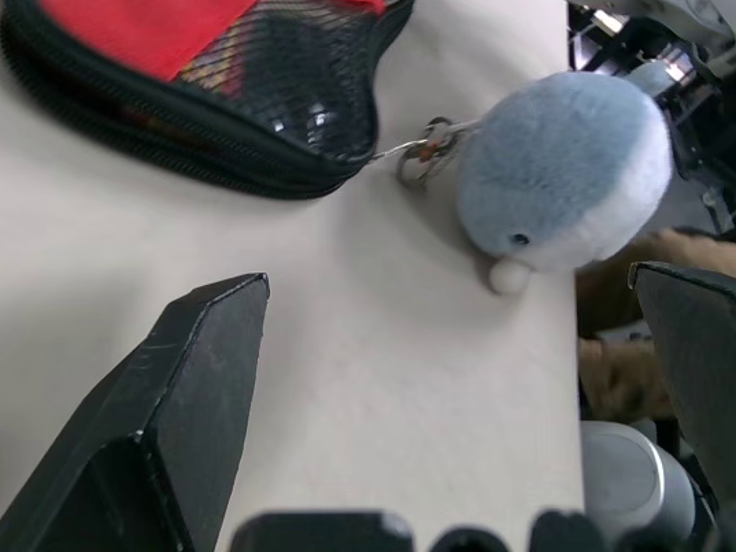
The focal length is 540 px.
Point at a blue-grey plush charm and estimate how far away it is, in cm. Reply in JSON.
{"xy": [566, 169], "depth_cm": 18.0}
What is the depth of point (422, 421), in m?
0.168
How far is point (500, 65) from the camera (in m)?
0.349
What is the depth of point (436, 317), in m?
0.197
